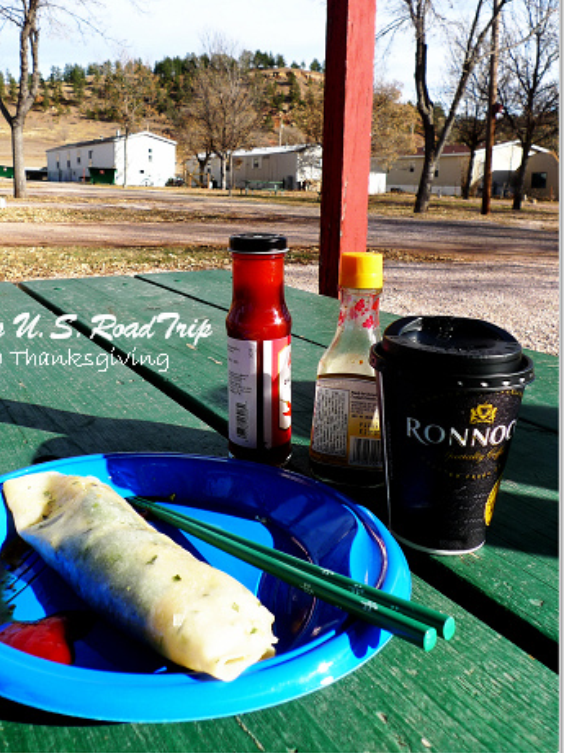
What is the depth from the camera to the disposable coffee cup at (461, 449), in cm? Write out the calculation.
Edge pixels: (448, 315), (448, 554)
Physical size parallel to the image plane: about 22.2 cm
Apparent size = 554 - 315 = 239 px
Focal length: about 680 px
Depth = focal length * physical size / apparent size = 680 * 22.2 / 239 = 63.2 cm
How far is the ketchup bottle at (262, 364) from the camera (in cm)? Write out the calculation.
Edge pixels: (259, 233), (257, 461)
Physical size parallel to the image plane: about 27.3 cm
Apparent size = sqrt((259 - 257)^2 + (461 - 233)^2) = 228 px
Depth = focal length * physical size / apparent size = 680 * 27.3 / 228 = 81.4 cm
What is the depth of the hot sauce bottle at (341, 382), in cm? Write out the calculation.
Edge pixels: (347, 251), (348, 483)
Physical size parallel to the image plane: about 27.0 cm
Apparent size = sqrt((348 - 347)^2 + (483 - 251)^2) = 232 px
Depth = focal length * physical size / apparent size = 680 * 27.0 / 232 = 79.1 cm
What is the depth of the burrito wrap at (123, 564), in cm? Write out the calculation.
Edge pixels: (9, 479), (256, 662)
Physical size parallel to the image plane: about 25.1 cm
Apparent size = sqrt((256 - 9)^2 + (662 - 479)^2) = 307 px
Depth = focal length * physical size / apparent size = 680 * 25.1 / 307 = 55.6 cm
